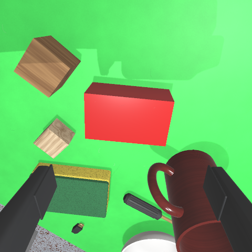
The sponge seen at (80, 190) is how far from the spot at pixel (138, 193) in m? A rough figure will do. 0.09m
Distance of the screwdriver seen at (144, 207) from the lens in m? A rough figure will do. 0.30m
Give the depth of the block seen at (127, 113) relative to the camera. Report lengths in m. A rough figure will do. 0.20m
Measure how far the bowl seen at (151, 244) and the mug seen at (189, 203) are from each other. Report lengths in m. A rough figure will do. 0.21m
